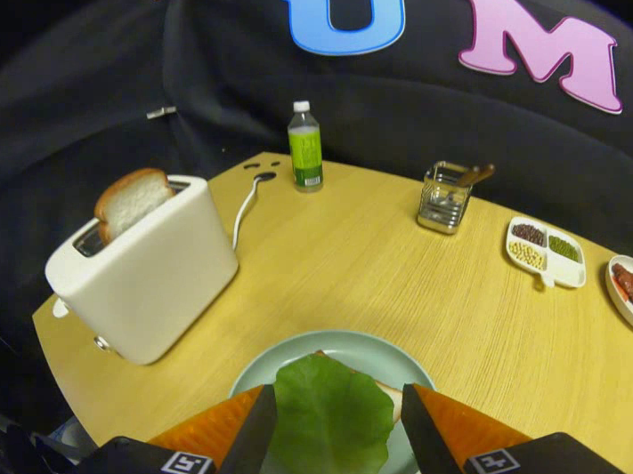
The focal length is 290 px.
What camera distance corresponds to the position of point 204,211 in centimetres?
31.5

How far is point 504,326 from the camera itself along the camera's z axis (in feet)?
0.945

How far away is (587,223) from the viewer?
0.446 meters

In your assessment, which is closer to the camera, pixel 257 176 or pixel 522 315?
pixel 522 315

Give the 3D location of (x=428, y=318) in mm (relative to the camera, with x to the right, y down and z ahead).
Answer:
(134, 110, 318)

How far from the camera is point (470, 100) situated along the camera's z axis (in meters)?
0.474

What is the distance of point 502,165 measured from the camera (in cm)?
51.9

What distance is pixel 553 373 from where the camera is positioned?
21.4 centimetres

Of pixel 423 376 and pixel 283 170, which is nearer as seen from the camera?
pixel 423 376

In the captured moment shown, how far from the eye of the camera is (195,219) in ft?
1.004

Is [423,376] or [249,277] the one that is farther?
[249,277]

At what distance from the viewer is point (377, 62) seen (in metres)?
0.527

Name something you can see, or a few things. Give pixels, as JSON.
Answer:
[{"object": "base bread", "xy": [394, 398]}, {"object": "leafy greens", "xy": [329, 431]}]

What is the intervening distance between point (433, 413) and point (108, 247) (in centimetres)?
28.9

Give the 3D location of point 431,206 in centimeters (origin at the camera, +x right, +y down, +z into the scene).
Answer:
(18.8, -6.2, 45.8)

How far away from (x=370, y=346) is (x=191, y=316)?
0.223 m

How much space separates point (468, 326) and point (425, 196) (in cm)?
26.1

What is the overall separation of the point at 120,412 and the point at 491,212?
711mm
